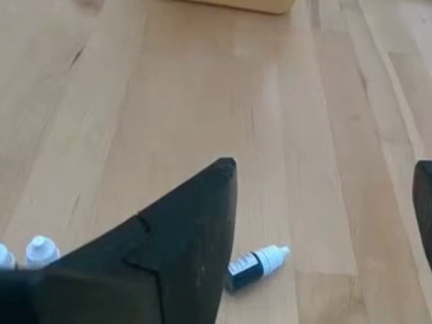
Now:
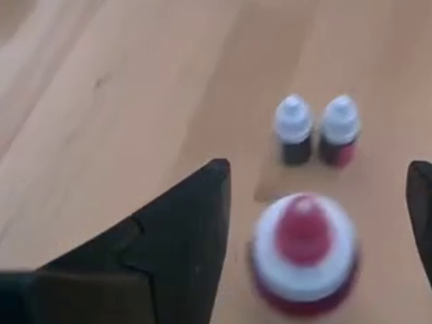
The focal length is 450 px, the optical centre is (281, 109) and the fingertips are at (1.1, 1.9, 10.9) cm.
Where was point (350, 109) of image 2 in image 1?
[48, 245]
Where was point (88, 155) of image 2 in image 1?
out of view
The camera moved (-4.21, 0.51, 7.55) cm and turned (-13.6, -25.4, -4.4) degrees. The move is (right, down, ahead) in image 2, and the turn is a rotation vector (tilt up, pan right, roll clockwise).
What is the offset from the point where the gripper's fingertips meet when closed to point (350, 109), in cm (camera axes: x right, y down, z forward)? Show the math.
In image 1: (48, 245)
Lens distortion: small
Without the rotation = (48, 245) rotated by (13.6, 25.4, 4.4) degrees = (266, 116)
Disparity in x = 266 - 350 = -84 px
Pixels from centre = 266 - 281 = -15 px
Depth = (focal length * move right - pixels from centre * move ahead) / disparity = (450 * (-4.21) - (-15) * 7.55) / (-84) = (-1894.5 - (-113.25)) / (-84) = -1781.25 / (-84) = 21.2 cm
Right of the camera = (x - centre x) * depth / focal length = (350 - 281) * 21.2 / 450 = 3.3 cm
Down from the camera = (y - centre y) * depth / focal length = (109 - 109) * 21.2 / 450 = 0.0 cm
From the fingertips = (right, down, depth) - fingertips = (3.3, 0.0, 21.2) - (1.1, 1.9, 10.9) = (2.2, -1.9, 10.3) cm
Between the fingers? no
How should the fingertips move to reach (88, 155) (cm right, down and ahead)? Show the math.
In image 1: out of view, so can't triangulate
Depth: about 24.1 cm
Right of the camera = (x - centre x) * depth / focal length = (88 - 281) * 24.1 / 450 = -10.3 cm
Down from the camera = (y - centre y) * depth / focal length = (155 - 109) * 24.1 / 450 = 2.5 cm
From the fingertips = (right, down, depth) - fingertips = (-10.3, 2.5, 24.1) - (1.1, 1.9, 10.9) = (-11.4, 0.6, 13.2) cm
Between the fingers? no
